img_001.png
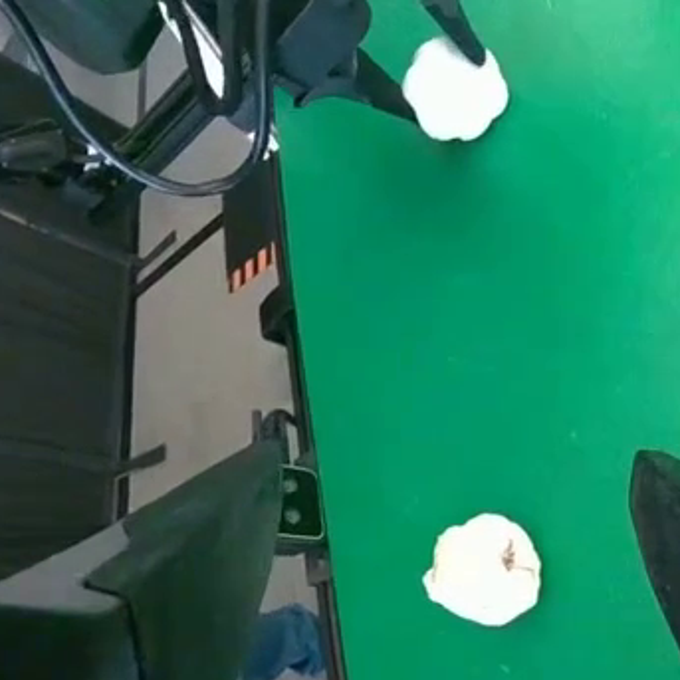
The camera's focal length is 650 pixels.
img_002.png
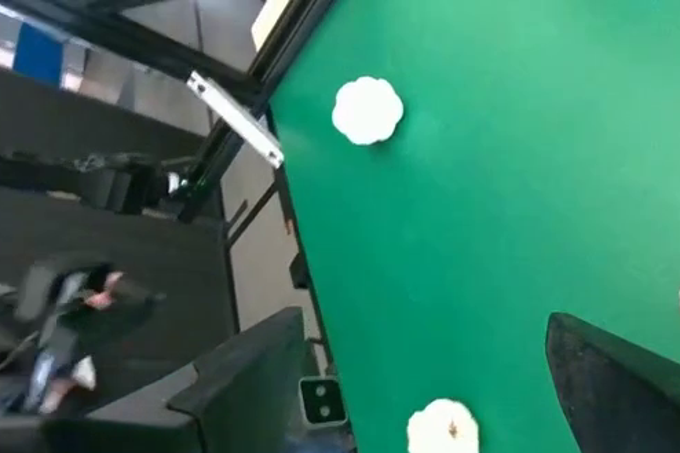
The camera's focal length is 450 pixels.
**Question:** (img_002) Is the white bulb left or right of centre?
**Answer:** right

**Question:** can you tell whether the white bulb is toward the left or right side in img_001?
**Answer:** right

